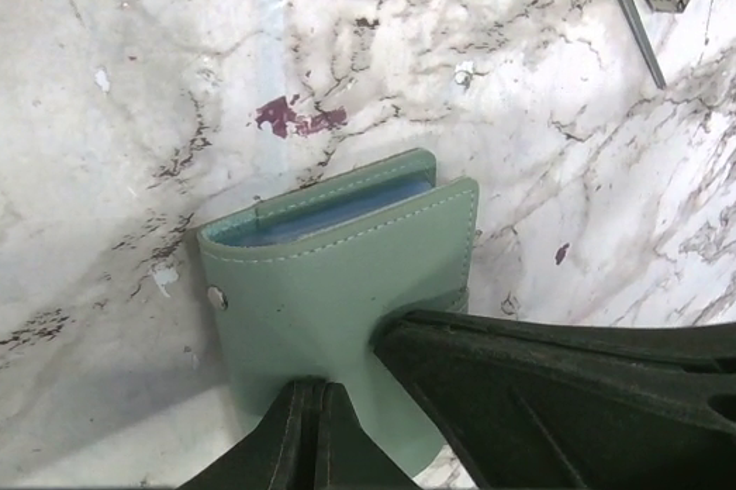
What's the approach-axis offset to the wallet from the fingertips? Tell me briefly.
13 mm or so.
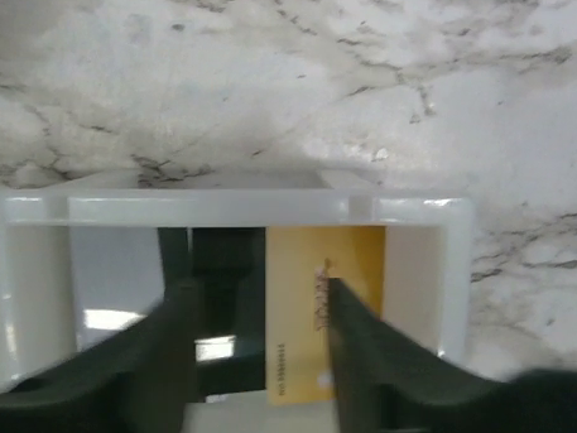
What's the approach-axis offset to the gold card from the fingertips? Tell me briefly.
48 mm or so.
